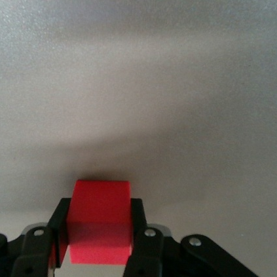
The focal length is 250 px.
- the red cube at (99, 221) span across: 3.4 centimeters
- lens-to-red cube at (99, 221) distance: 13.3 centimeters
